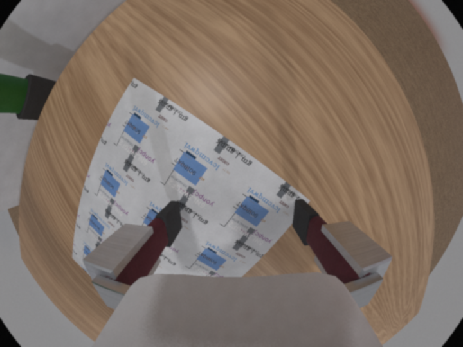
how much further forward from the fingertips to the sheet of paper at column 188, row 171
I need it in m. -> 0.013 m
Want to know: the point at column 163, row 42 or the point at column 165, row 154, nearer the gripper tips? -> The point at column 165, row 154
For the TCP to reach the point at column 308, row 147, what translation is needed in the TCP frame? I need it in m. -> Right: 0.064 m, up: 0.056 m, forward: 0.015 m
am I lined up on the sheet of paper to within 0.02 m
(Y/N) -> N
